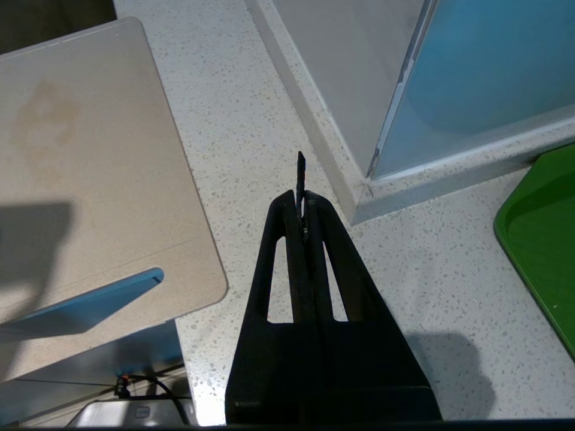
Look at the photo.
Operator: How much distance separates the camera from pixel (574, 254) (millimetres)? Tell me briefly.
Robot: The camera sees pixel (574, 254) at a depth of 341 mm.
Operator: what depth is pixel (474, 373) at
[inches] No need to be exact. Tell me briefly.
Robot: Looking through the camera, pixel (474, 373) is about 12 in away.
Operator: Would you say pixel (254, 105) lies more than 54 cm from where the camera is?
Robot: Nope
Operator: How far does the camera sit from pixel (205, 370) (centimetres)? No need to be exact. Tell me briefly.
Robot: Pixel (205, 370) has a depth from the camera of 30 cm.
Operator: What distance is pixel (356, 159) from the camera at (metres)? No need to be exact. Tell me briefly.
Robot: In camera coordinates, pixel (356, 159) has a depth of 0.33 m.
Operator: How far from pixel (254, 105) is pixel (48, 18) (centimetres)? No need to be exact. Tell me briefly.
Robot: Pixel (48, 18) and pixel (254, 105) sit about 45 cm from each other.
